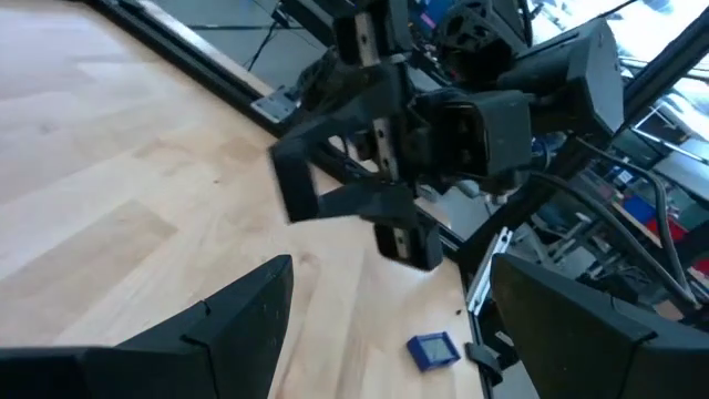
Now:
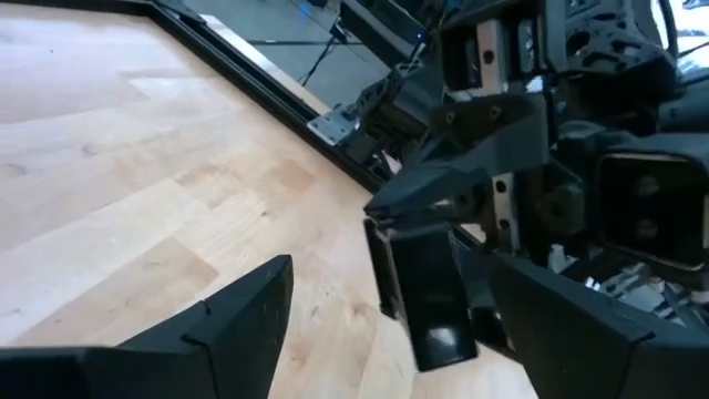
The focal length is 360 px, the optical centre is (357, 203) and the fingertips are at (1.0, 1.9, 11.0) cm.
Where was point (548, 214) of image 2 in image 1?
[409, 150]
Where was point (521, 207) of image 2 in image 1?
[396, 148]
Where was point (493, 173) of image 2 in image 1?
[366, 122]
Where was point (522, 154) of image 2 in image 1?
[380, 107]
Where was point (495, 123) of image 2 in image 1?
[365, 86]
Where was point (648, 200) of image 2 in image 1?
[465, 136]
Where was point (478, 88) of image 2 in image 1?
[360, 62]
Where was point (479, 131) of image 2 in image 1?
[354, 92]
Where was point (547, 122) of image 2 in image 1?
[400, 84]
